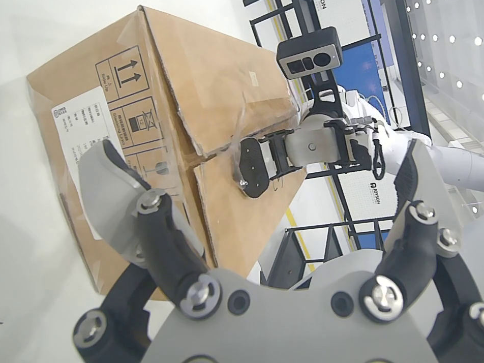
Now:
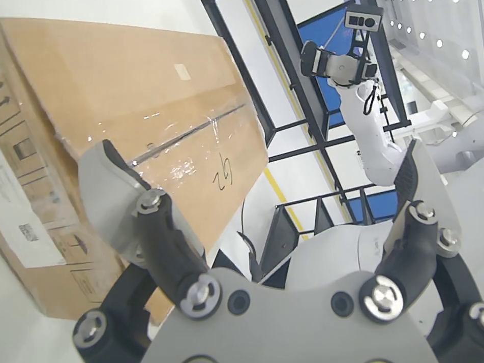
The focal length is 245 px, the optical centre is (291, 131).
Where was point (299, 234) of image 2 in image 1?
[306, 262]
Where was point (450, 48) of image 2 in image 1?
[470, 90]
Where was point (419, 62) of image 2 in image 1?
[437, 101]
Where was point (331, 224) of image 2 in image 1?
[340, 254]
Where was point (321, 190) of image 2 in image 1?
[331, 219]
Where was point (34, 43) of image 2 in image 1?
[166, 33]
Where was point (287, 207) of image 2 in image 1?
[297, 232]
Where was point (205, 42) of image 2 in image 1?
[271, 57]
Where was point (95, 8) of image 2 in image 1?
hidden
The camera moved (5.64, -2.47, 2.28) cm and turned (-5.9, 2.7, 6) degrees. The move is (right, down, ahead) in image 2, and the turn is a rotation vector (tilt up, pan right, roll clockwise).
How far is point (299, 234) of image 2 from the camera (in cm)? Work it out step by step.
Match in image 1: (306, 262)
Lens distortion: small
With the camera's turn undone = (306, 262) rotated by (5.9, -2.7, -6) degrees = (306, 229)
Disparity in x = 306 - 299 = 7 px, too small to triangulate
Depth ≈ 211.1 cm
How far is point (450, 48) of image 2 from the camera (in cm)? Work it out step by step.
Match in image 1: (470, 90)
Lens distortion: too large to triangulate
Depth ≈ 500.5 cm
